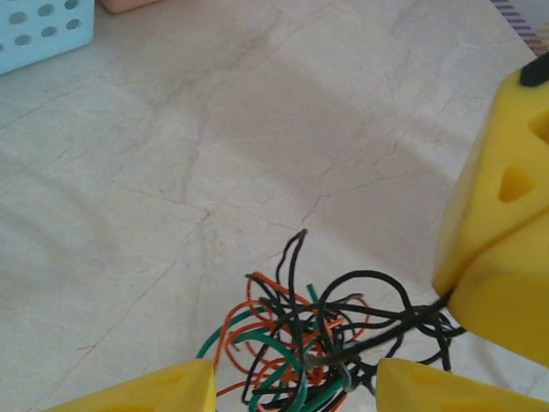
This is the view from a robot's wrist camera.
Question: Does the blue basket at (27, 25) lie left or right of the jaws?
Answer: Left

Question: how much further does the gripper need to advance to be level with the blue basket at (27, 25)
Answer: 16.3 cm

